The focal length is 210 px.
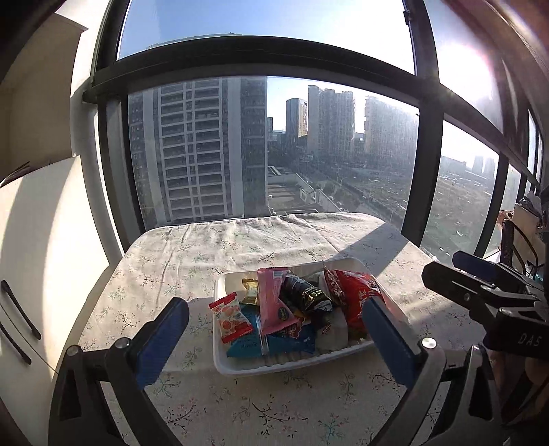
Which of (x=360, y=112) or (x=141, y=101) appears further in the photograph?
(x=360, y=112)

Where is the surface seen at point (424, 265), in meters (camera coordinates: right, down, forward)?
(0.373, 0.067, 0.424)

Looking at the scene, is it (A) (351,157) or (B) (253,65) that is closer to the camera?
(B) (253,65)

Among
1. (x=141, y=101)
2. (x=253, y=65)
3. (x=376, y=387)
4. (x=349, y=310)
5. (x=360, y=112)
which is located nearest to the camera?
(x=376, y=387)

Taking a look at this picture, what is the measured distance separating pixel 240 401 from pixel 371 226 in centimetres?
58.4

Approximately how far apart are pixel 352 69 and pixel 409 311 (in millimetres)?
626

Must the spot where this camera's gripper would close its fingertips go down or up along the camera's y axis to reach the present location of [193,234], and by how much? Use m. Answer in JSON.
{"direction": "up", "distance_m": 0.044}

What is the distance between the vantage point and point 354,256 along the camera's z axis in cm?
46.3

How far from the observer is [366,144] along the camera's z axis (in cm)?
64.8

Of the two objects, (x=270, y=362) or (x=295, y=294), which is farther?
(x=295, y=294)

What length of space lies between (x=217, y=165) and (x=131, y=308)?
47.0 centimetres

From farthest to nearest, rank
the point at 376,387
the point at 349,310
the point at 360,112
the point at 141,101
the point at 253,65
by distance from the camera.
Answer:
the point at 360,112 → the point at 141,101 → the point at 253,65 → the point at 349,310 → the point at 376,387

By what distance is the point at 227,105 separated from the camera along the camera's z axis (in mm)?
521

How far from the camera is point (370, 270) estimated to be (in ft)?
1.369

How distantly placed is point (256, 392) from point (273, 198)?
0.579 metres

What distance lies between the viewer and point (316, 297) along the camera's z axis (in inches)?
10.15

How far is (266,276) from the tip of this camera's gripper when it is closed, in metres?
0.182

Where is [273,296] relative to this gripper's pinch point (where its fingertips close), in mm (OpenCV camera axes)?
(-1, 43, 142)

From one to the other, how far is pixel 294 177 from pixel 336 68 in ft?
1.249

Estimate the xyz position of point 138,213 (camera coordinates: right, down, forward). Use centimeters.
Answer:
(-45.8, -8.4, 60.0)

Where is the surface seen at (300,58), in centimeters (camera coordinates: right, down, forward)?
(6.8, -47.3, 39.9)

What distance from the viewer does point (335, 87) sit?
53.5cm

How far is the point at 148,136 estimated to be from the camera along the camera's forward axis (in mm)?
510

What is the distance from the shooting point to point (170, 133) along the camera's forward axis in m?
0.524

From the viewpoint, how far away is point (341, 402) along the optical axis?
0.607ft

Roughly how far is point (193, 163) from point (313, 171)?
0.385 m

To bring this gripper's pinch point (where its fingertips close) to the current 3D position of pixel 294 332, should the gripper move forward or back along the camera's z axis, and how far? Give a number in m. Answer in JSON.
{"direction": "forward", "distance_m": 0.114}
